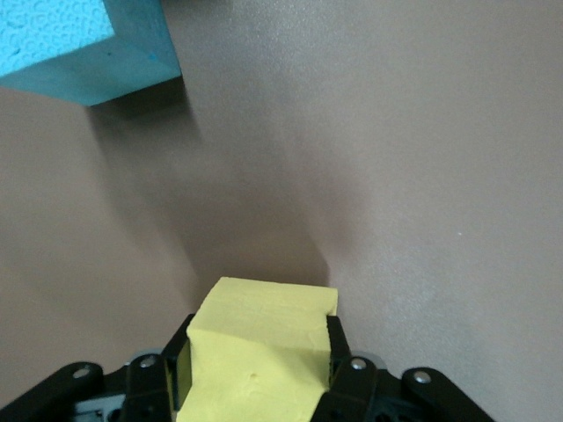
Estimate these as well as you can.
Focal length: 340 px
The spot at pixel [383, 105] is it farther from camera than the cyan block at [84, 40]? Yep
